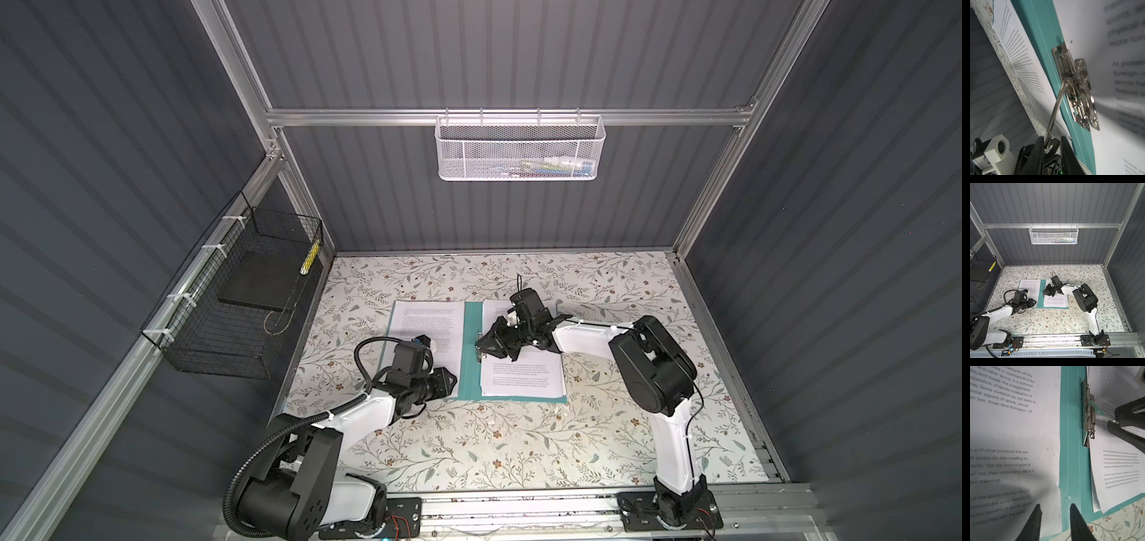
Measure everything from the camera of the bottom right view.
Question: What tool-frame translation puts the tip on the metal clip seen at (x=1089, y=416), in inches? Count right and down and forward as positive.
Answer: [2.1, -2.7, 3.7]

